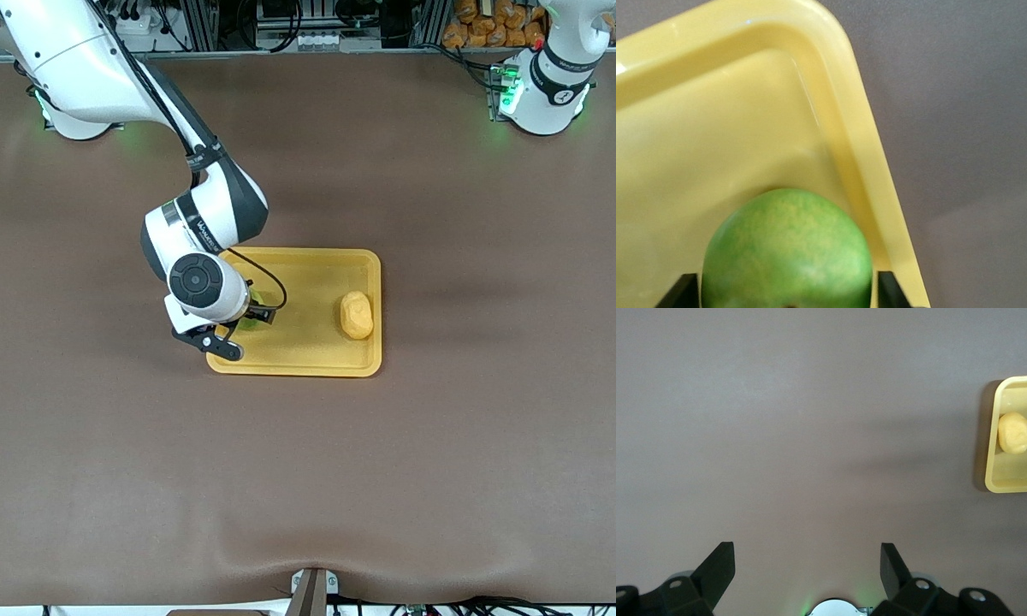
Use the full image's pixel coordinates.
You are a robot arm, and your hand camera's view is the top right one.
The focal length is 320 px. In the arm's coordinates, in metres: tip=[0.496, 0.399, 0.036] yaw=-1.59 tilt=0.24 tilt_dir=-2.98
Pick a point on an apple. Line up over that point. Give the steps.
Apple: at (787, 274)
Spot straight below the gripper: (788, 279)
Offset right in the image ≈ 0.000 m
Offset up in the image ≈ 0.028 m
Image right, in the arm's axes = (cos(yaw), sin(yaw)) = (cos(-1.59), sin(-1.59)) = (-0.019, -1.000)
Image up, in the arm's axes = (-sin(yaw), cos(yaw)) = (1.000, -0.019)
Move = offset right × image right + offset up × image up = 0.000 × (-0.019, -1.000) + 0.028 × (1.000, -0.019) = (0.028, -0.001) m
New position = tip + move = (0.496, 0.399) + (0.028, -0.001) = (0.524, 0.398) m
Distance to move = √(0.028² + (-0.001)²) = 0.028 m
Lined up before moving (within 0.02 m)? 0.028 ≥ 0.02, so no
